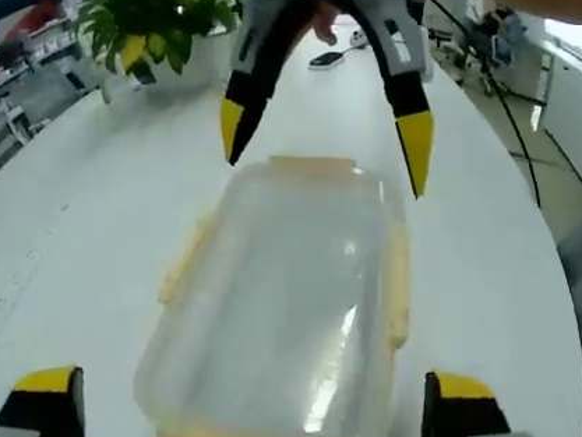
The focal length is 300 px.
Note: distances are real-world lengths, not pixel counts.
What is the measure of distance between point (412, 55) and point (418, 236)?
5.94 inches

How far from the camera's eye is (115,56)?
1.688ft

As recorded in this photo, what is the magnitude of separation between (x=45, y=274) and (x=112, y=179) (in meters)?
0.17

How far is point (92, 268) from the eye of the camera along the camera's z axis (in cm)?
24.3

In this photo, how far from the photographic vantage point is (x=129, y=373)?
168 mm

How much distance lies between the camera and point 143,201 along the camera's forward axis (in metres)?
0.31

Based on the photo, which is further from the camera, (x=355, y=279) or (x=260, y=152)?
(x=260, y=152)

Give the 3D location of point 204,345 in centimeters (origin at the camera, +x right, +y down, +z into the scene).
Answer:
(-5.9, 8.8, 18.5)

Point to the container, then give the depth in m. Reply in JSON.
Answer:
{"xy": [282, 310], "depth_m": 0.201}

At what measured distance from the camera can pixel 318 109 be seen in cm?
42.1

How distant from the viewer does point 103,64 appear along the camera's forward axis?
57.2cm

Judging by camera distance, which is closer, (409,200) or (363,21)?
(363,21)

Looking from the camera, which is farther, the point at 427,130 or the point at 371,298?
the point at 371,298

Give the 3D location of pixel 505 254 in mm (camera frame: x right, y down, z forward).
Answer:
(194, 28, 210)

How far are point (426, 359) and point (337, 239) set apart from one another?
0.12 meters

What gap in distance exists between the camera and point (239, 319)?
199 mm

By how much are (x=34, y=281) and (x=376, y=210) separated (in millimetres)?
380

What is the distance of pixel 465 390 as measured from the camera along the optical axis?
0.250 ft
